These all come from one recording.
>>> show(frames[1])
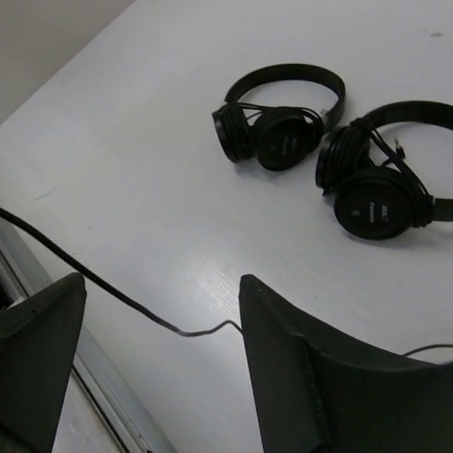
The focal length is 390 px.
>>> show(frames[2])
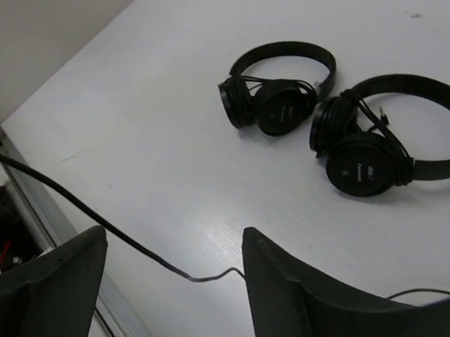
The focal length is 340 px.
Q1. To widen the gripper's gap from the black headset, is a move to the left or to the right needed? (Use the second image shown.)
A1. left

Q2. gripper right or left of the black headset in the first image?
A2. left

